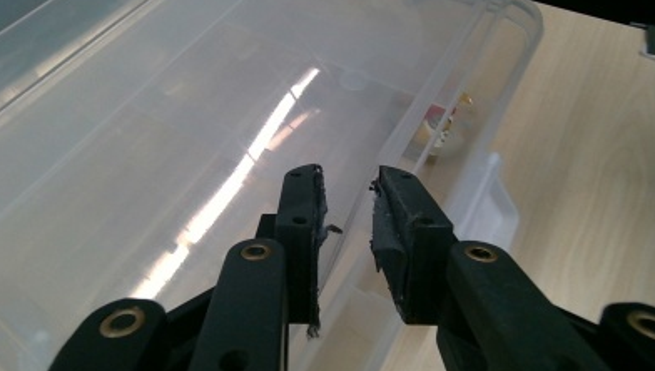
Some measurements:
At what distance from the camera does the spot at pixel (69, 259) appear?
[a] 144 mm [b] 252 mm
b
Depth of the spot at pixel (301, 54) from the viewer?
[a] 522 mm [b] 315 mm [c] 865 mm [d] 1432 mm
b
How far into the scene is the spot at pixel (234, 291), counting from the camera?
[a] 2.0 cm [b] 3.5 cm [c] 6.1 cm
c
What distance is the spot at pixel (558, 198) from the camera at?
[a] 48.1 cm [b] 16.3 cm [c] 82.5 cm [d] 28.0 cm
d
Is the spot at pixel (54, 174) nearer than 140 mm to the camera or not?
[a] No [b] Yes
a
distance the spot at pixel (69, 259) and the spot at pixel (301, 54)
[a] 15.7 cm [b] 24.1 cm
b
